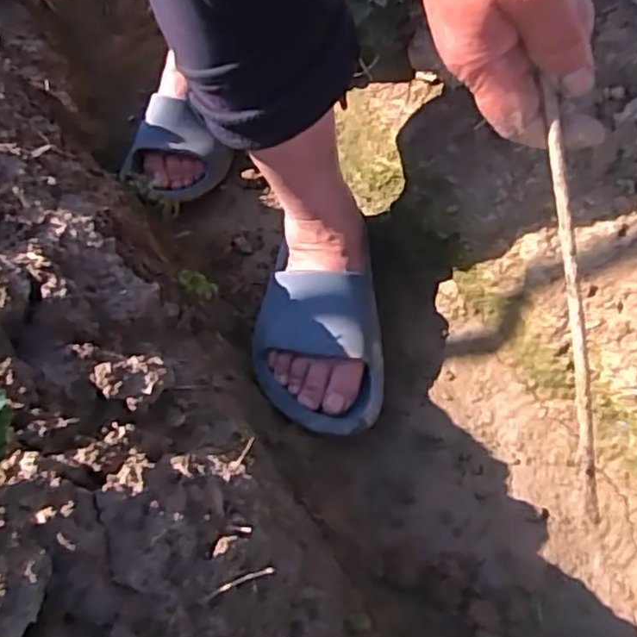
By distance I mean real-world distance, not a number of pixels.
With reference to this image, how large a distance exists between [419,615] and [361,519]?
7.9cm

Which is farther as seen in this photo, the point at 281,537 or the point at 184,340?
the point at 184,340

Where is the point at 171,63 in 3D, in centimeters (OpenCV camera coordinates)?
(-17.8, -30.8, 75.8)

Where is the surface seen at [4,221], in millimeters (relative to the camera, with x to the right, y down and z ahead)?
(-215, -67, 437)

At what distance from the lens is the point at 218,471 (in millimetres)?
381

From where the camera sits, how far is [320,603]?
0.399 m

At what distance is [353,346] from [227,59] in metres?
0.266

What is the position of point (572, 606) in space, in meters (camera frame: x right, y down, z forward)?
(0.190, 0.213, 0.516)

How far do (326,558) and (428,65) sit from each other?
42.3 centimetres

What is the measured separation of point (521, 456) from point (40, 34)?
0.715m

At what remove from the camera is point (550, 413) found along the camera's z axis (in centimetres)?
56.3

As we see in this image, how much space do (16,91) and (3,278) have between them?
0.879 ft

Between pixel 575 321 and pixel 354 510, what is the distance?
0.906ft

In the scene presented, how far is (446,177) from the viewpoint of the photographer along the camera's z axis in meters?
0.591

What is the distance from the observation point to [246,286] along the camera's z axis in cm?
68.4

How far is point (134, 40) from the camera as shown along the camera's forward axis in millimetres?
848

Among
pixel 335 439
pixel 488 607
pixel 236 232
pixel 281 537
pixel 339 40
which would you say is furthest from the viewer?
pixel 236 232

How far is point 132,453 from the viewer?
0.362 m

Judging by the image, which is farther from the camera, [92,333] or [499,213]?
[499,213]

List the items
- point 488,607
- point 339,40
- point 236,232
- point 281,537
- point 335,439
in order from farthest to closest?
point 236,232
point 335,439
point 488,607
point 339,40
point 281,537

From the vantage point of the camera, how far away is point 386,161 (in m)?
0.644

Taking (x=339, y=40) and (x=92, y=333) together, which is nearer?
(x=92, y=333)

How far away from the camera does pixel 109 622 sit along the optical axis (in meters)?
0.302
